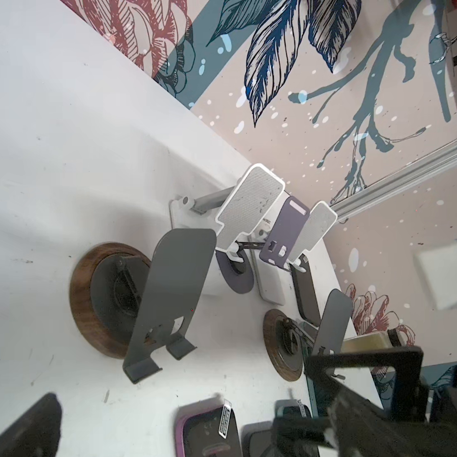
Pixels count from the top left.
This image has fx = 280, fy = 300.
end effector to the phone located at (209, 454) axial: 2.9 inches
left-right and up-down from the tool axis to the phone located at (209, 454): 0.5 inches to the right, then 6.6 inches down
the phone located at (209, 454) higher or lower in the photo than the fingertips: lower
